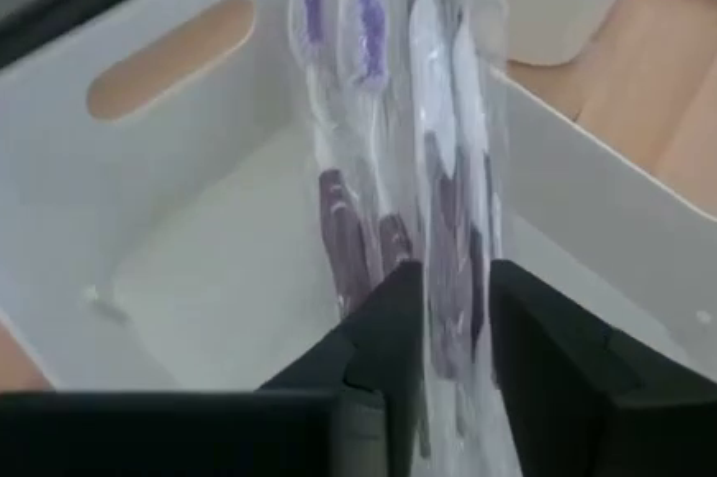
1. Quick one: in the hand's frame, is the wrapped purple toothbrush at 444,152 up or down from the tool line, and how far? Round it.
2 cm up.
